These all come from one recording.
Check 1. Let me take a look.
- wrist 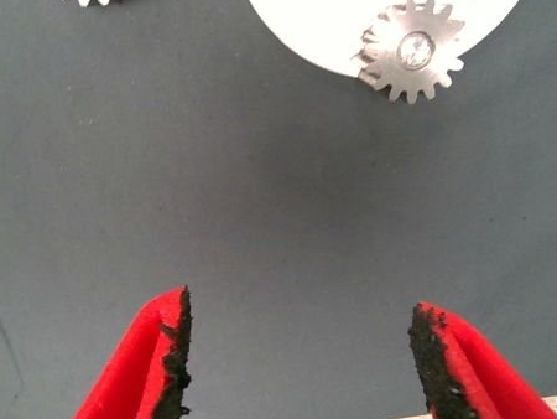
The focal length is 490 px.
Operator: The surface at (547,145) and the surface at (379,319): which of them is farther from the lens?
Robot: the surface at (379,319)
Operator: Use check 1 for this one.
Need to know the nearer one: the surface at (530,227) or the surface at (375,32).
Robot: the surface at (375,32)
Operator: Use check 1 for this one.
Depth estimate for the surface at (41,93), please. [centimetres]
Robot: around 22.2 cm
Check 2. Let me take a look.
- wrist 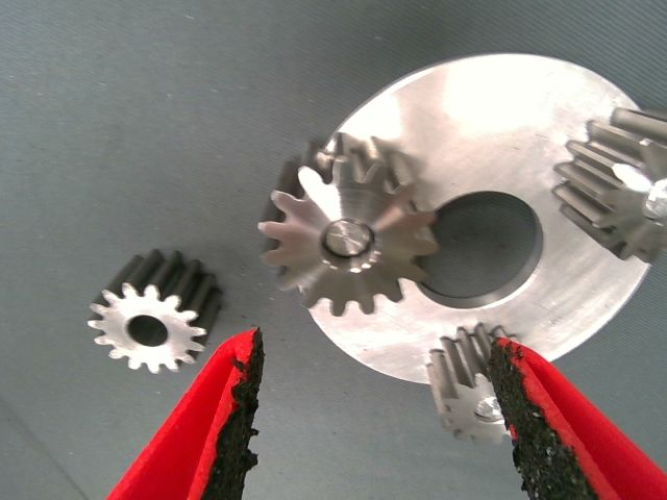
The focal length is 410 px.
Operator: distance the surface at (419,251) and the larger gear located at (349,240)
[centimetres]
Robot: around 2.1 cm
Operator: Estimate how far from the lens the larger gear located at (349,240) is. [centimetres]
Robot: around 12.2 cm
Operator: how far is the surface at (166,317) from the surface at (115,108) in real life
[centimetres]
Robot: around 7.4 cm
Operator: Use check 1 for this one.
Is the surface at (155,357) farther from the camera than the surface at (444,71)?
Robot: no
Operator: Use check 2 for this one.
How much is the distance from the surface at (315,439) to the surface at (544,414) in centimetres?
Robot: around 17.4 cm
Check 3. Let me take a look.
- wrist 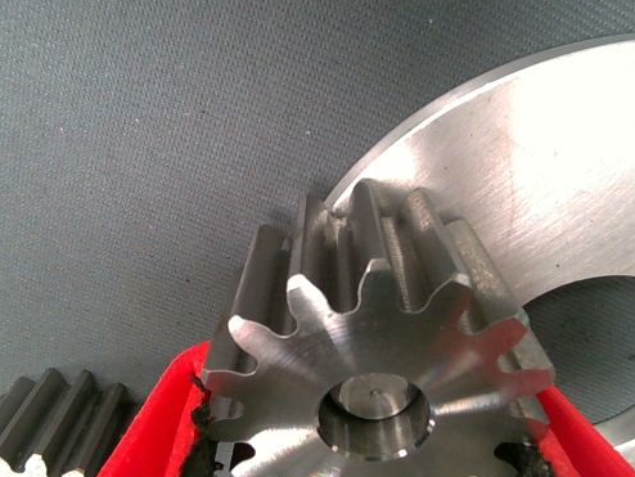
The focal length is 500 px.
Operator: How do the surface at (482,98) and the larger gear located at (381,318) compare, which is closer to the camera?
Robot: the larger gear located at (381,318)
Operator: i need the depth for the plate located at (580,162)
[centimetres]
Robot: around 8.7 cm
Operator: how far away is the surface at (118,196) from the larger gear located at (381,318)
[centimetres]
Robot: around 6.1 cm
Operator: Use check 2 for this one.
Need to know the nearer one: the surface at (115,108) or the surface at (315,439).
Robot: the surface at (115,108)
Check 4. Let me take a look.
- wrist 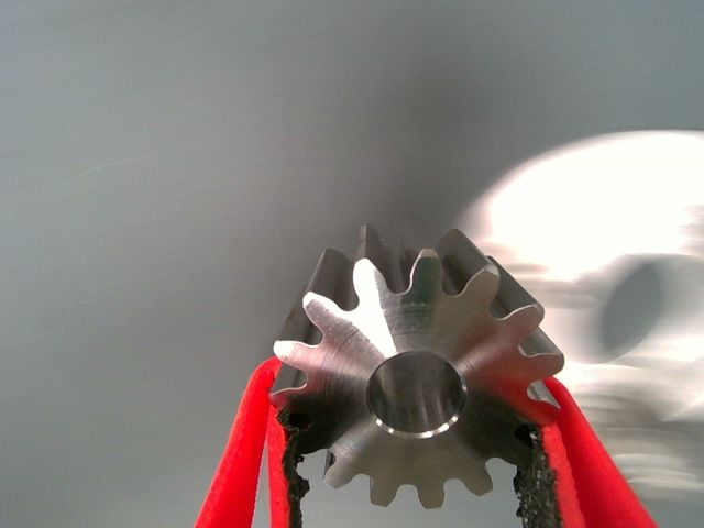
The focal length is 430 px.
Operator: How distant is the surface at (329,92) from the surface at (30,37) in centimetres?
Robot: around 10.2 cm
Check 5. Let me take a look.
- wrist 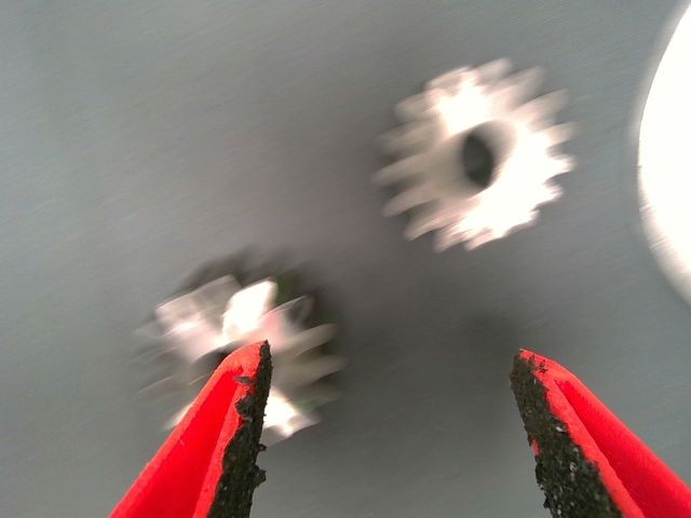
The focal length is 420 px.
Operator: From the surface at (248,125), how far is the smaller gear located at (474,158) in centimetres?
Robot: around 6.6 cm
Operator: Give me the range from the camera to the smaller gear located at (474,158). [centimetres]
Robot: around 12.3 cm
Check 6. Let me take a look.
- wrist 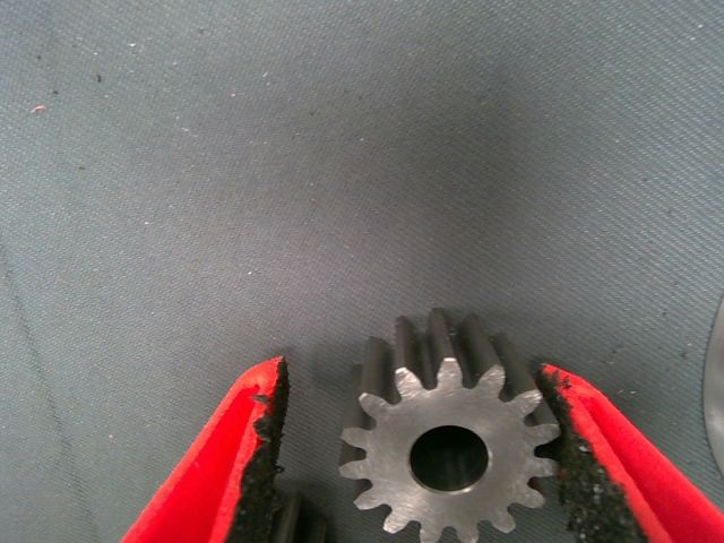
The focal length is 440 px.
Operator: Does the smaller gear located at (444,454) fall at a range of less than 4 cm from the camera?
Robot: no
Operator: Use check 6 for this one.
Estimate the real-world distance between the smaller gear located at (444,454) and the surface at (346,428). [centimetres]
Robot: around 2.1 cm
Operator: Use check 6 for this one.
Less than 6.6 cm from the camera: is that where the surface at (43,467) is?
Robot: no
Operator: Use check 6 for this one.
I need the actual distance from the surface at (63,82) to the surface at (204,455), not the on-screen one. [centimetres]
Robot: around 8.2 cm
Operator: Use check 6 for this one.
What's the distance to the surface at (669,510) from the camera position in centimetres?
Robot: around 6.1 cm
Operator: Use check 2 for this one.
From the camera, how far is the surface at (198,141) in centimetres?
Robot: around 14.0 cm
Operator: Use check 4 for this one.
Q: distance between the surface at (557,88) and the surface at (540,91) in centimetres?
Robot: around 0.6 cm
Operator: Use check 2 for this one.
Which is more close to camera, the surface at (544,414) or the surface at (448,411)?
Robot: the surface at (544,414)
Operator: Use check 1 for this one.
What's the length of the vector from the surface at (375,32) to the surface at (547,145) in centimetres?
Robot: around 11.6 cm
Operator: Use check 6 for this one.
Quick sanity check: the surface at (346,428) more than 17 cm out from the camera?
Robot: no
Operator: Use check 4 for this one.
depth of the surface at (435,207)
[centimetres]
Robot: around 16.1 cm
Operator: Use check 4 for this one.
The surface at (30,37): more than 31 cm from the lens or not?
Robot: no
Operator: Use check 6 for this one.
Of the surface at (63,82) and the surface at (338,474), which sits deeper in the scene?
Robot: the surface at (338,474)
